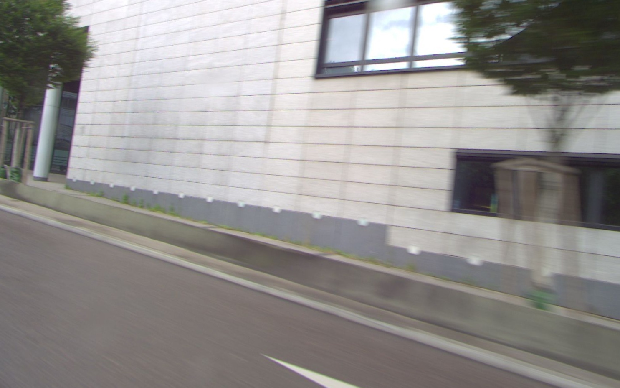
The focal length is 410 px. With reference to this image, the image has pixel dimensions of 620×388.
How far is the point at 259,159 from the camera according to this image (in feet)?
43.9

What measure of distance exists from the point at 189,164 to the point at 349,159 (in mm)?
6681

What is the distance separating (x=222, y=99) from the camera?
14616mm

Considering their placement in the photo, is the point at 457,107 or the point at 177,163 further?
the point at 177,163

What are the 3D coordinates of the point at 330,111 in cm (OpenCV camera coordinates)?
(60, -234, 1200)

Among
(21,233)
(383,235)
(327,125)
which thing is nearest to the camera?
(21,233)

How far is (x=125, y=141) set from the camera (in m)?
17.8

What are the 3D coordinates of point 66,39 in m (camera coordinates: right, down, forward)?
(-7.81, -4.79, 13.75)

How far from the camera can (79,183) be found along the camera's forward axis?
19404 millimetres

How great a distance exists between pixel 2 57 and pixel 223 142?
6.83m

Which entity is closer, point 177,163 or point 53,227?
point 53,227

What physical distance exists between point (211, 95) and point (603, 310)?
511 inches

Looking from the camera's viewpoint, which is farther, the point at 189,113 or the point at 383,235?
the point at 189,113

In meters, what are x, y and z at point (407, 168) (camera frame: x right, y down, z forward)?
(2.52, -0.64, 10.46)

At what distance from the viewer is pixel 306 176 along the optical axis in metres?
12.3

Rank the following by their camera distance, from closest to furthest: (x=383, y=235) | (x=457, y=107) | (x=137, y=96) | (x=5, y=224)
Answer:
(x=5, y=224)
(x=457, y=107)
(x=383, y=235)
(x=137, y=96)

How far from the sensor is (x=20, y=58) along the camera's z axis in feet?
43.7

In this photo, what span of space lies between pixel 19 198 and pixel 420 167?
10544mm

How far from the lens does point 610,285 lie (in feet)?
25.6

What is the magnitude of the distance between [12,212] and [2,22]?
686 centimetres

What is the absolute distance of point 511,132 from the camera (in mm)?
9082

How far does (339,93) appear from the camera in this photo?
11852 mm

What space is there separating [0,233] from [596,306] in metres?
11.1
